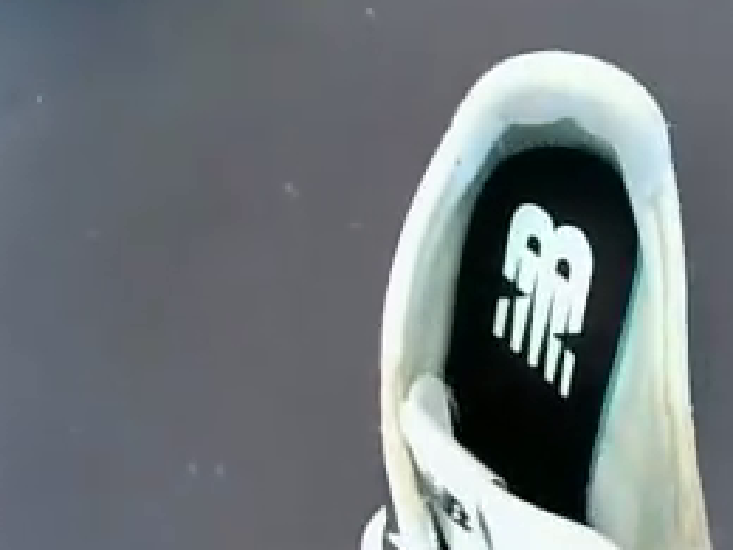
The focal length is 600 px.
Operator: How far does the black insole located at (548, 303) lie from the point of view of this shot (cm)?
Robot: around 18.5 cm
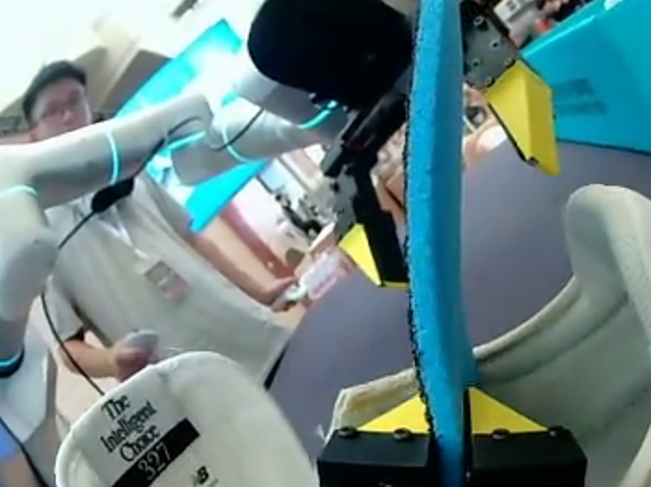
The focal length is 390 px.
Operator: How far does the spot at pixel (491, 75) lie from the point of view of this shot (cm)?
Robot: around 13.1 cm
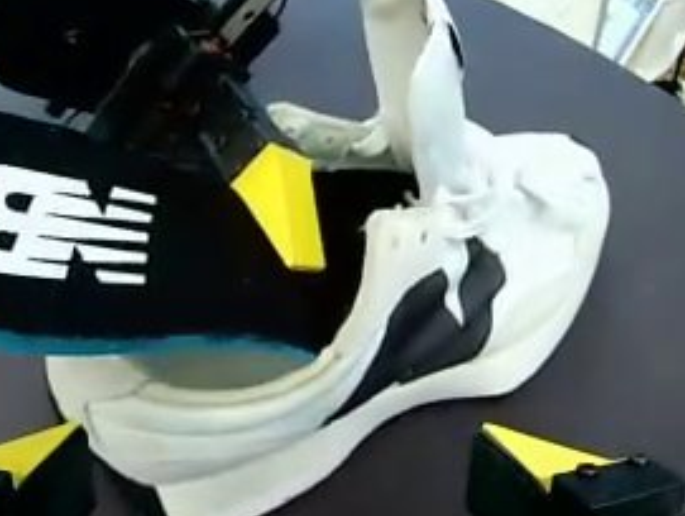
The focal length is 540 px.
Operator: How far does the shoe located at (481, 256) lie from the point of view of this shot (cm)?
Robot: around 20.8 cm
